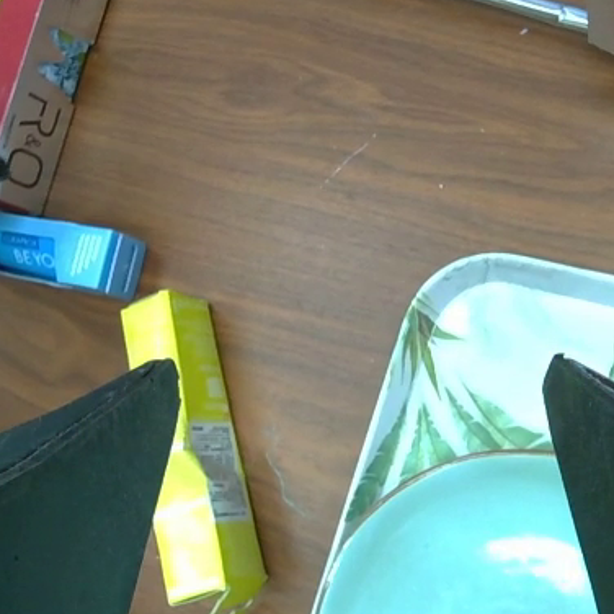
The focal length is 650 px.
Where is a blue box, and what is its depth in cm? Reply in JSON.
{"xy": [46, 250], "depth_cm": 39.2}
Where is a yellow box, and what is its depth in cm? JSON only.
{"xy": [201, 520], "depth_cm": 31.1}
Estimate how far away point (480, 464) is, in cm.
28.4
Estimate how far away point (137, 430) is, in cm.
12.2
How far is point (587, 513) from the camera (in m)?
0.12
